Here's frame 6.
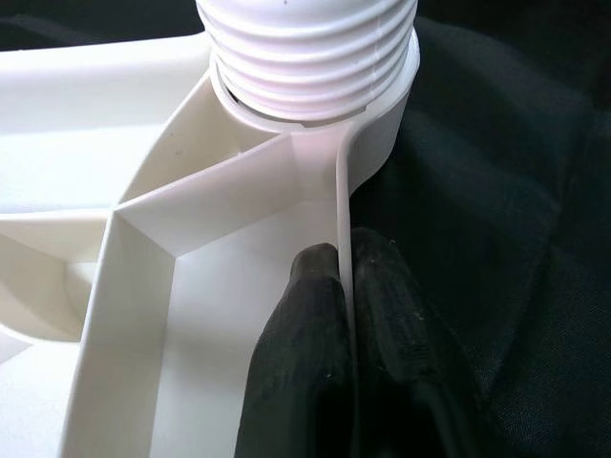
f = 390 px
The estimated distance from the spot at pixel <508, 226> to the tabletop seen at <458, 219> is 1.8cm.
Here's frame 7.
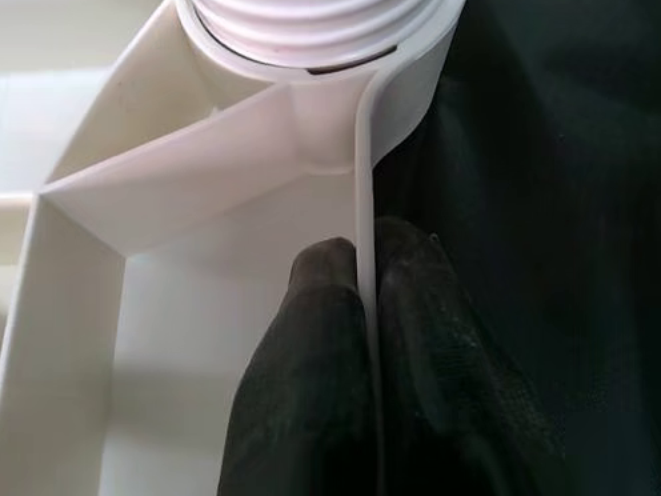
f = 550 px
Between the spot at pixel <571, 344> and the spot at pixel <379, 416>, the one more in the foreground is the spot at pixel <379, 416>.
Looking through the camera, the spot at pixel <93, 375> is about 13.1cm away.
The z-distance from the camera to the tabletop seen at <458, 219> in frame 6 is 14.4cm.
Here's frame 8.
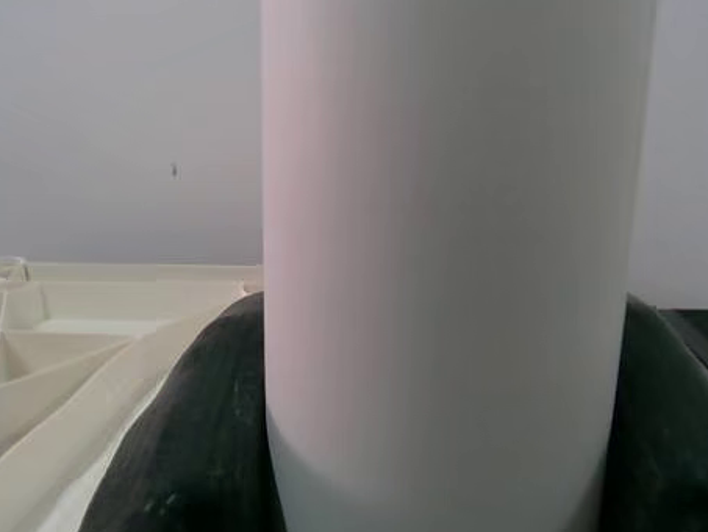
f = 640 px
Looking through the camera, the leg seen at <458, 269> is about 5.6cm away.
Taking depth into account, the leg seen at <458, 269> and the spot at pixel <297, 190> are 1.7cm apart.
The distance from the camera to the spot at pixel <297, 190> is 6.0cm.
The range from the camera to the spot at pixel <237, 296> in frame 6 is 13.5cm.
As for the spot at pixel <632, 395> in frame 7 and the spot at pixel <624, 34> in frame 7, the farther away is the spot at pixel <624, 34> in frame 7.
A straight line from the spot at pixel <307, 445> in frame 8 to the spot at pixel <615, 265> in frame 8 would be 3.5cm long.
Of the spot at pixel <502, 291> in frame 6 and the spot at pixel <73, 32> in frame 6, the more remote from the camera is the spot at pixel <73, 32> in frame 6.
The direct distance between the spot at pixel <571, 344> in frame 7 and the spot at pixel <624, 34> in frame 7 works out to 10.0cm.
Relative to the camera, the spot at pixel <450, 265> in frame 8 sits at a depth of 5.6cm.
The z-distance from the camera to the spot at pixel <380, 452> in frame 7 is 6.4cm.
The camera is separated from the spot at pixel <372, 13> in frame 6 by 7.9cm.
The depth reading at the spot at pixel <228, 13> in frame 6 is 8.2cm.
